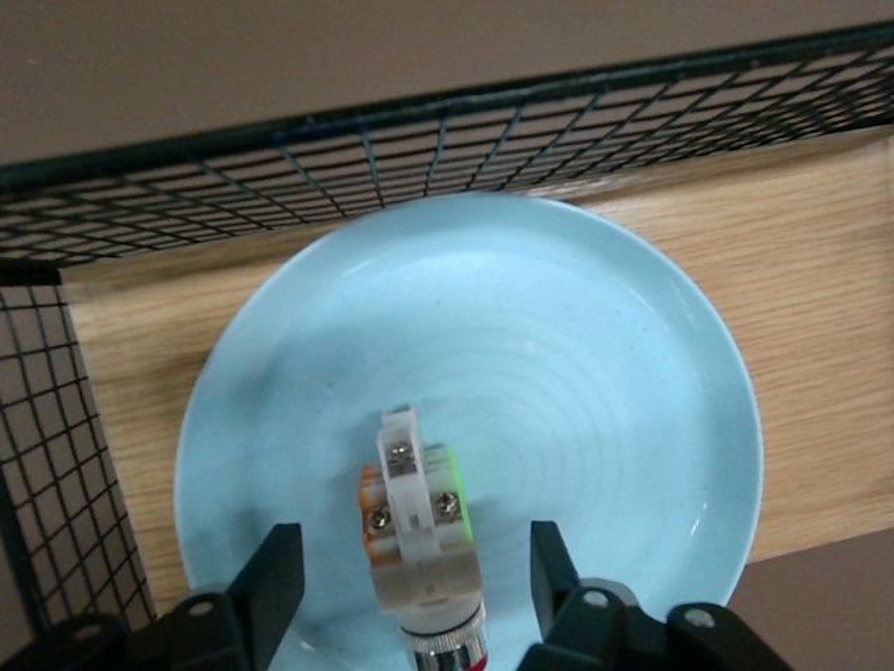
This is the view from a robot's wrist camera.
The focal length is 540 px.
Up or down, and how much, to bring the fingers in line with the red button in the wrist camera picture, in cm?
Up 1.1 cm
I need to line up with the red button. How far sideways, in cm?
Right 0.1 cm
Does the end effector need a leftward or rightward shift to align with the plate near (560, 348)?
Options: right | left
right
in gripper-cam coordinates, is the plate an up move or a down move?
Options: down | up
up
How far is the plate in front of your fingers, counting only the direction they point?
Options: 8.1 cm | 2.3 cm | 4.3 cm
2.3 cm
